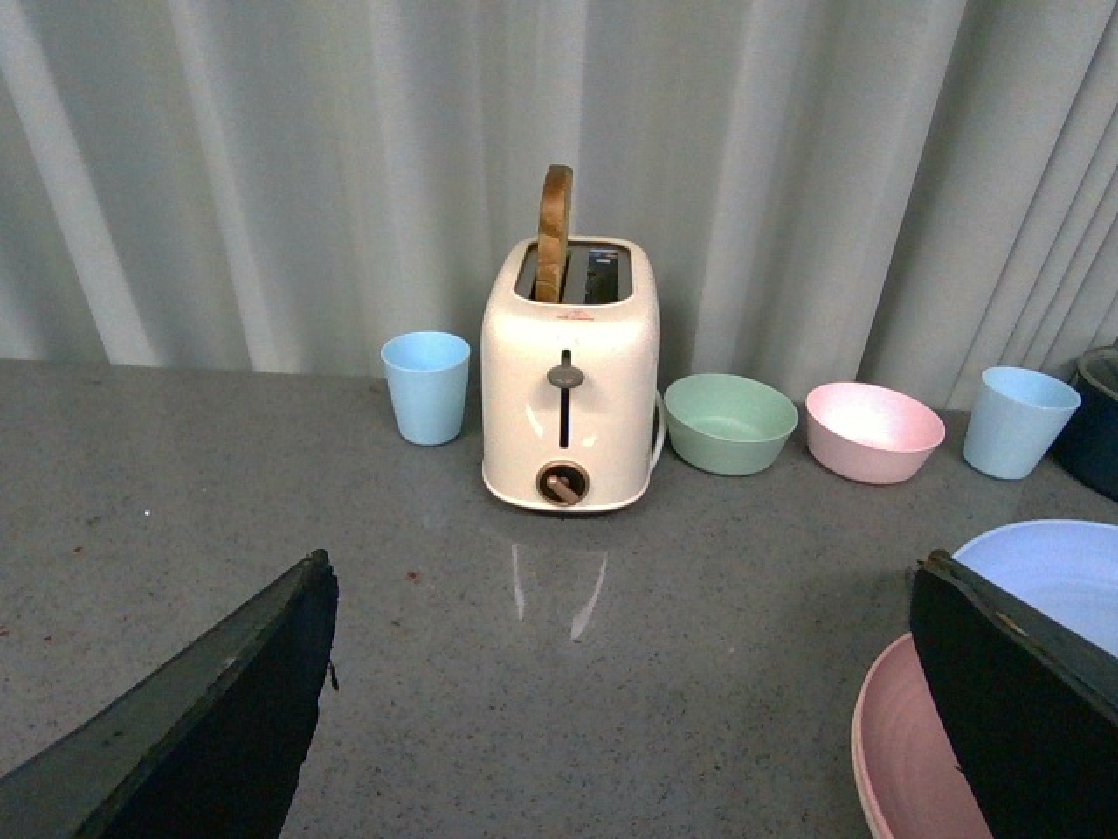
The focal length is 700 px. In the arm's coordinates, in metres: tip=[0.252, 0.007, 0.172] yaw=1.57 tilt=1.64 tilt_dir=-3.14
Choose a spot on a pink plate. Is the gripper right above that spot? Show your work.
Pink plate: at (898, 808)
Spot straight below the gripper: below the image
Offset right in the image ≈ 0.166 m
Offset up in the image ≈ 0.141 m
Image right, in the arm's axes = (cos(yaw), sin(yaw)) = (cos(1.57), sin(1.57)) = (0.001, 1.000)
Image up, in the arm's axes = (-sin(yaw), cos(yaw)) = (-1.000, 0.001)
Move = offset right × image right + offset up × image up = 0.166 × (0.001, 1.000) + 0.141 × (-1.000, 0.001) = (-0.141, 0.166) m
New position = tip + move = (0.252, 0.007) + (-0.141, 0.166) = (0.111, 0.173) m
Length of the move = √((-0.141)² + 0.166²) = 0.218 m
Lined up (within 0.02 m)? 0.218 ≥ 0.02, so no
